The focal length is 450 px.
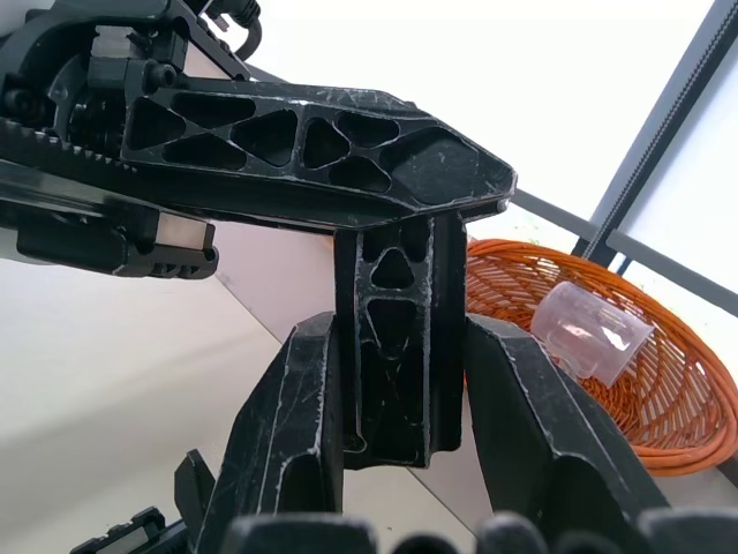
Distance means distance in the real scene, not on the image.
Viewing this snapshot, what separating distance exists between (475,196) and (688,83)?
0.65 m

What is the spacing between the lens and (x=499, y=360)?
75 mm

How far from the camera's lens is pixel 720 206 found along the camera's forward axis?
577 mm

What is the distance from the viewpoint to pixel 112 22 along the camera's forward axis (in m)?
0.09

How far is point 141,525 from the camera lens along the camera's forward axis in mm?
202

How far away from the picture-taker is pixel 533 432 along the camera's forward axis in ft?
0.20

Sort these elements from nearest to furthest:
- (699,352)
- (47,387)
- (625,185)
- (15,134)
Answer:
(15,134) → (47,387) → (699,352) → (625,185)

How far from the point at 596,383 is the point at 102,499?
1.432 feet

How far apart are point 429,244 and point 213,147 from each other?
0.04 metres

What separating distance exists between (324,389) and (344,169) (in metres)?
0.04

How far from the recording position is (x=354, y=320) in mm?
88

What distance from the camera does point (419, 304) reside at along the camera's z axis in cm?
8.7

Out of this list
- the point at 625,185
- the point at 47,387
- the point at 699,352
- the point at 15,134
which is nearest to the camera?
the point at 15,134

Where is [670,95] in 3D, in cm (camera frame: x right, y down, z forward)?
(38.9, -22.7, 57.6)

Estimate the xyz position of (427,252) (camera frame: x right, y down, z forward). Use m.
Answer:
(0.011, -0.004, 0.086)

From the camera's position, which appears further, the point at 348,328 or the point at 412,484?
the point at 412,484

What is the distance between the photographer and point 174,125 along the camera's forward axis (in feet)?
0.28

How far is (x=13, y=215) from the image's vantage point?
9.1cm

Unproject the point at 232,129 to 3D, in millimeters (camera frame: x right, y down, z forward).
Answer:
(-24, -25, 80)

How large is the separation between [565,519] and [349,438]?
1.78 inches

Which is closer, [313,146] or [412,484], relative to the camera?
[313,146]

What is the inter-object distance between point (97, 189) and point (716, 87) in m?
0.70

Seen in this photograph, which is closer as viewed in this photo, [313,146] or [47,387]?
[313,146]
